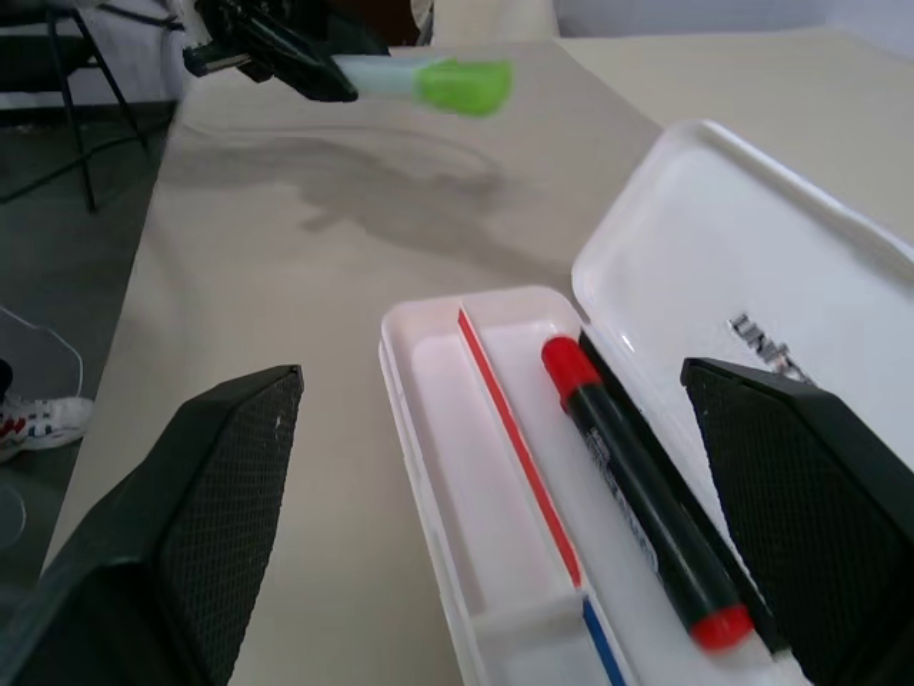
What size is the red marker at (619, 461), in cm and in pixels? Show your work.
Actual size ≈ 12.9 cm
Edge pixels: (545, 343), (734, 645)
Apparent size = √((734 − 545)² + (645 − 343)²) = 356 px
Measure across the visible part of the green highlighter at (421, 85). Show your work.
Actual size ≈ 7.6 cm
Edge pixels: (353, 83), (510, 89)
Apparent size = √((510 − 353)² + (89 − 83)²) = 157 px
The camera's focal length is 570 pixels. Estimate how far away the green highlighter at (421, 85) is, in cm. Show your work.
Distance from the camera = focal length × actual size ÷ apparent size = 570 × 7.6 ÷ 157 = 27.6 cm
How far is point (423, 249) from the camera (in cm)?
31.7
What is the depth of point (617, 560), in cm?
19.1
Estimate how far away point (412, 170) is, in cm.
38.6
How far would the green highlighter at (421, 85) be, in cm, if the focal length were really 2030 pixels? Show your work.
Distance from the camera = focal length × actual size ÷ apparent size = 2030 × 7.6 ÷ 157 = 98.3 cm
